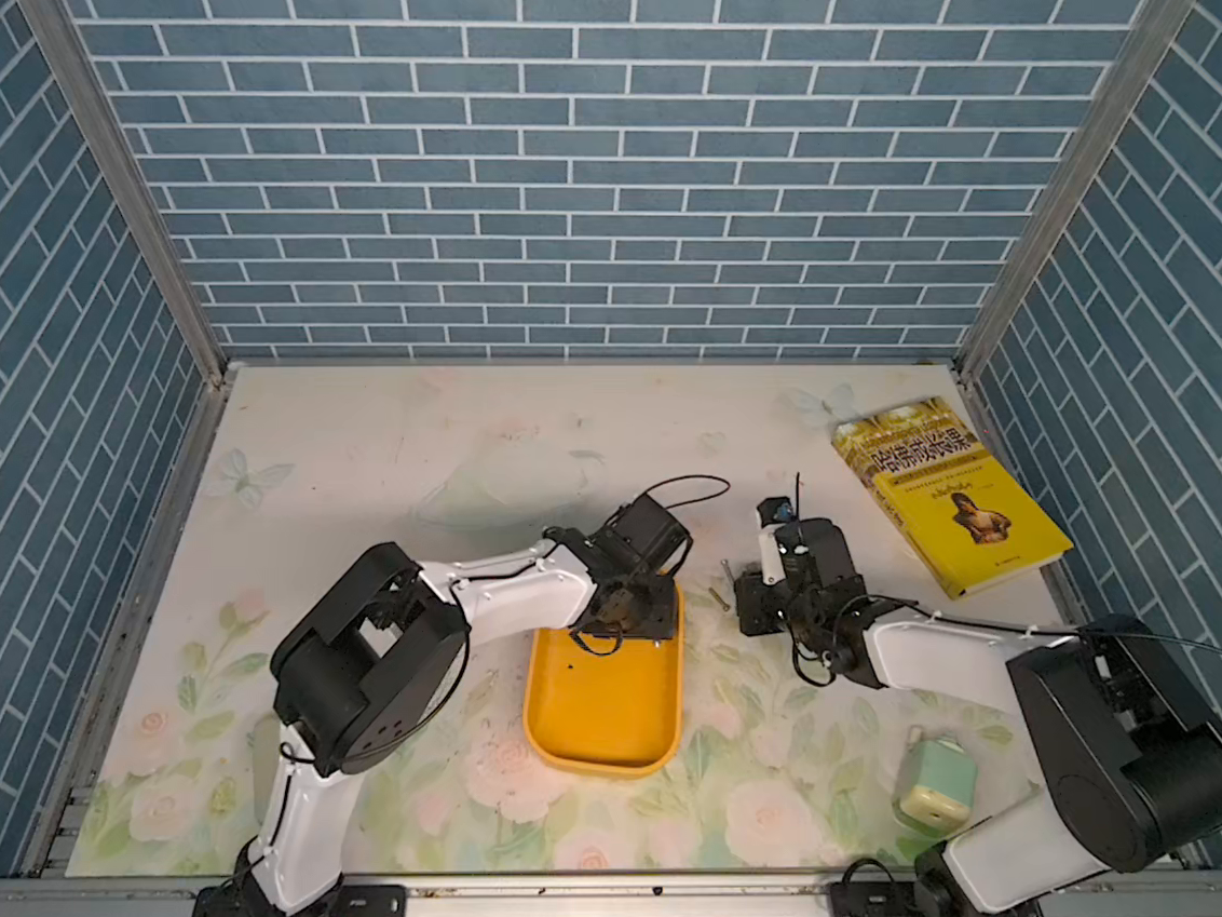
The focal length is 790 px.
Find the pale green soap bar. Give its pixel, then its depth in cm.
(940, 794), 76.5 cm
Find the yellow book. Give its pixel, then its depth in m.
(975, 528), 1.011 m
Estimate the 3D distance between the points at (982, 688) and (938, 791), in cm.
26.8
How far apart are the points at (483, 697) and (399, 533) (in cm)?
25.7
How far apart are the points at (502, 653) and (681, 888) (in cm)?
31.9
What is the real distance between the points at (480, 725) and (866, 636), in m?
0.432
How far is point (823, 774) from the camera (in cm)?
85.0
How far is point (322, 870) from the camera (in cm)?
63.2
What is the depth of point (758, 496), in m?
0.870
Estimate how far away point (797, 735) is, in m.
0.876
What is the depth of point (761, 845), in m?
0.806
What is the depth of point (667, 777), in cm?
84.5
